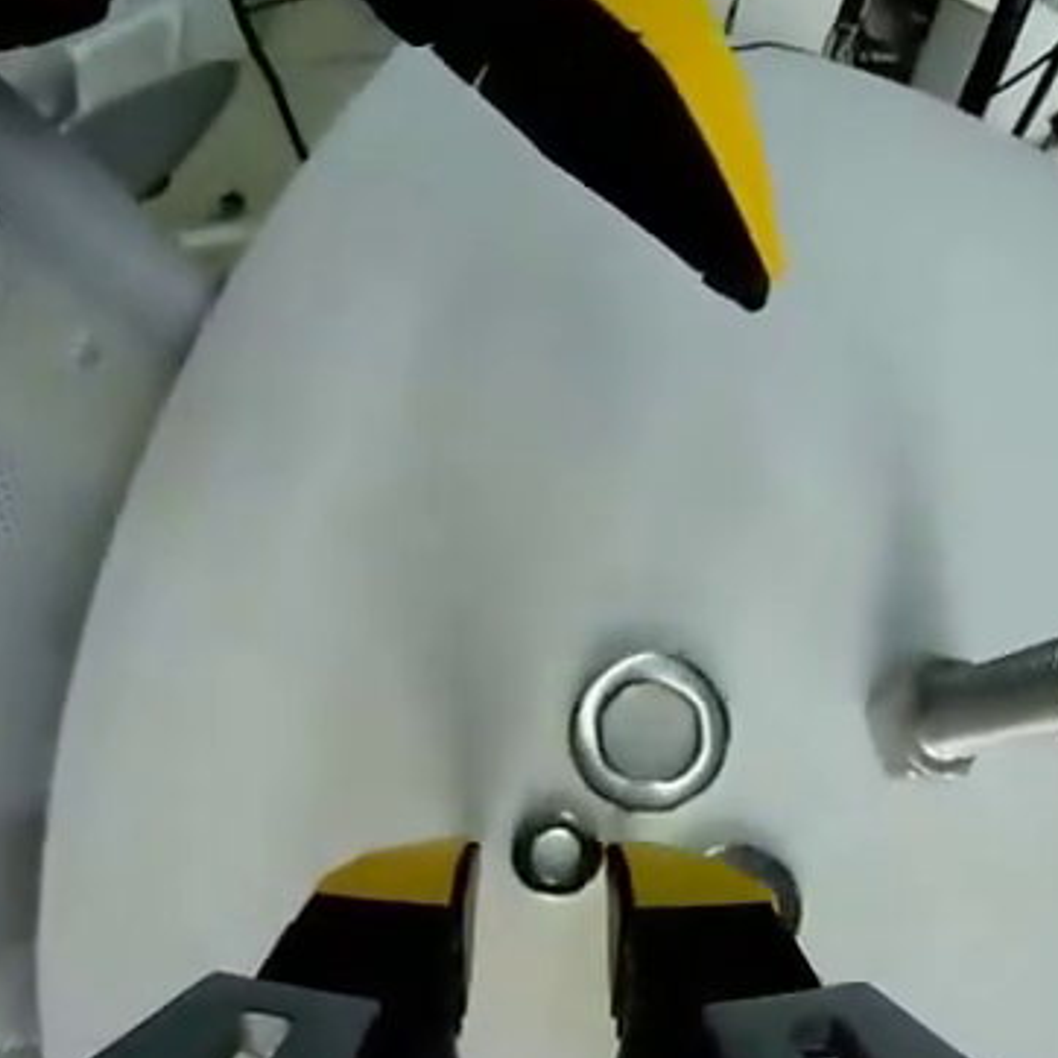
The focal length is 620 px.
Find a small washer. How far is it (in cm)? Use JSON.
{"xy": [644, 670], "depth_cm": 13.4}
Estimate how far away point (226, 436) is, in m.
0.161
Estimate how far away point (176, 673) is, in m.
0.140
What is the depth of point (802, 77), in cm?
22.4
